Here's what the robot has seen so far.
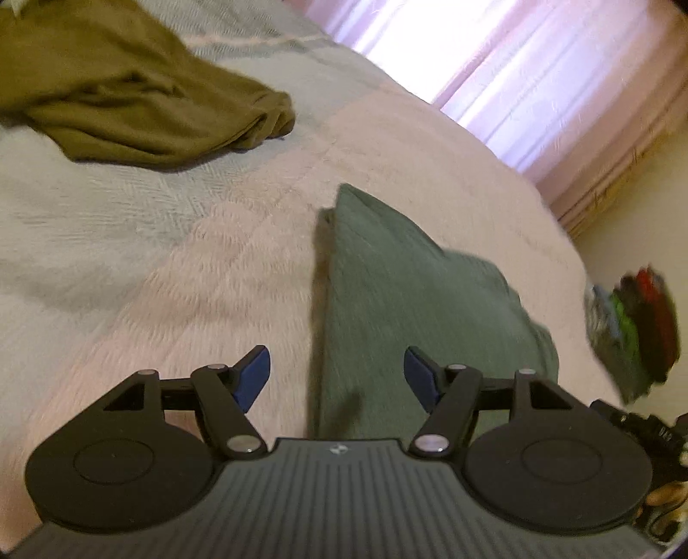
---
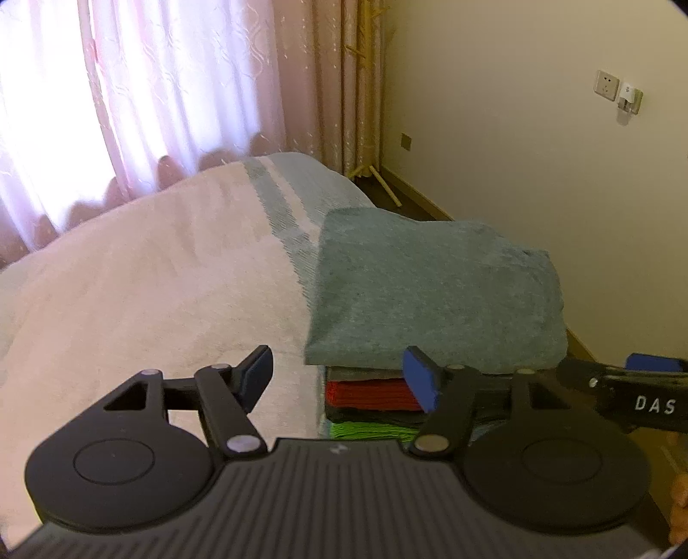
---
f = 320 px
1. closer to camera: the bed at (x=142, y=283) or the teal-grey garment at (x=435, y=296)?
The teal-grey garment is nearer.
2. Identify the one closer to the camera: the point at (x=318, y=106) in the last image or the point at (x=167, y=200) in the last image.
The point at (x=167, y=200) in the last image is in front.
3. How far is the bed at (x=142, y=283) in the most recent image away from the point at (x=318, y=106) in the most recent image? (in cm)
Close to 152.8 centimetres.
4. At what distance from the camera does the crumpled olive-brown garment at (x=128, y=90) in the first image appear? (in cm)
The camera is 19.5 centimetres from the crumpled olive-brown garment at (x=128, y=90) in the first image.
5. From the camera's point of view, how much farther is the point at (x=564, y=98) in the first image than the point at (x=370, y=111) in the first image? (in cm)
Something like 74.7 centimetres.
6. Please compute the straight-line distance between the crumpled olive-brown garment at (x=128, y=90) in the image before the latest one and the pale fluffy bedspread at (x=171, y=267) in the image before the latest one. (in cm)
Roughly 17.4 centimetres.
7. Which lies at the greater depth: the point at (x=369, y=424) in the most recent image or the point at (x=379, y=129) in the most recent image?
I think the point at (x=379, y=129) in the most recent image.
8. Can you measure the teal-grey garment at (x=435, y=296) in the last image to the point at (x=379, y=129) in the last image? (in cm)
Close to 195.6 centimetres.
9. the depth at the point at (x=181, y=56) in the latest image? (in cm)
107.0 centimetres or so.
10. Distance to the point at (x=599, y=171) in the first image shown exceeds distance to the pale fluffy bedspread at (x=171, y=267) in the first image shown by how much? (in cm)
That's about 135.4 centimetres.
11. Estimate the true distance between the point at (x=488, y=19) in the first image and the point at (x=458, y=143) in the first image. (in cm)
My estimate is 109.3 centimetres.
